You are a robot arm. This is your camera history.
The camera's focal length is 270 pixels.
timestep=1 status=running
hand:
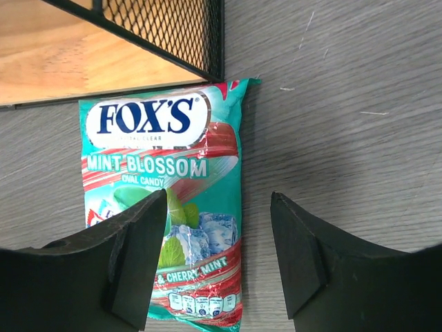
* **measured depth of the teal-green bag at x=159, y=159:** 15.8 cm
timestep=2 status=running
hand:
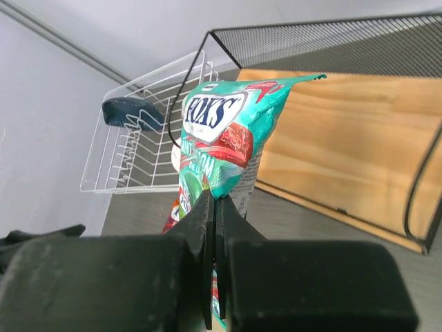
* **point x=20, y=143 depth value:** 70.3 cm
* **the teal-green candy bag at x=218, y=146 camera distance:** 12.5 cm
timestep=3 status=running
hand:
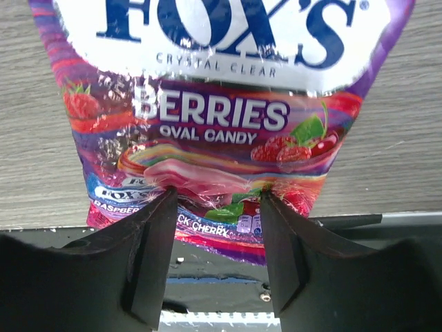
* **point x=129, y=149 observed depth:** 11.2 cm
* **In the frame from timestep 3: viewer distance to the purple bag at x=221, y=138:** 10.5 cm
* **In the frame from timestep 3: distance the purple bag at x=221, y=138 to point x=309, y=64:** 4.1 cm
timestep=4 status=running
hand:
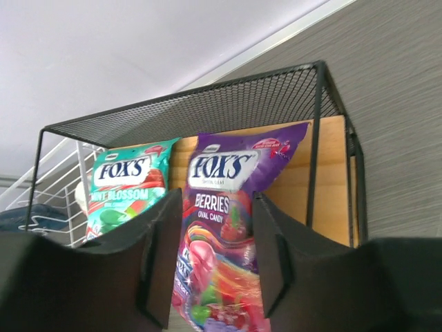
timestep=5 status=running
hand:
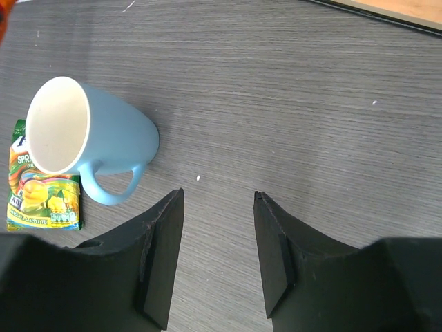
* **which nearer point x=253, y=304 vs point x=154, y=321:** point x=154, y=321
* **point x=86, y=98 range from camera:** 20.8 cm
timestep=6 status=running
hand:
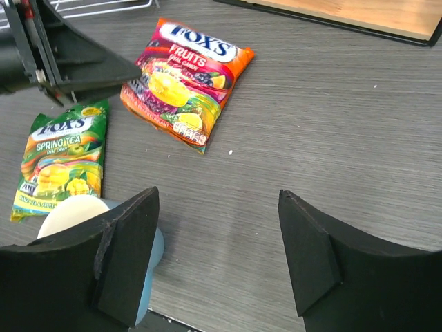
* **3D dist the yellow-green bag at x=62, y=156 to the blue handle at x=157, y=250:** 19.0 cm
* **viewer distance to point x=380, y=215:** 25.1 cm
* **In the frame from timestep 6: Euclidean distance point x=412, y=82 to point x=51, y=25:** 36.5 cm
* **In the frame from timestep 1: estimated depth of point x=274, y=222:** 13.6 cm
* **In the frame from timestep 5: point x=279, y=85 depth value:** 24.9 cm
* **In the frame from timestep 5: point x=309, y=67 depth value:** 23.8 cm
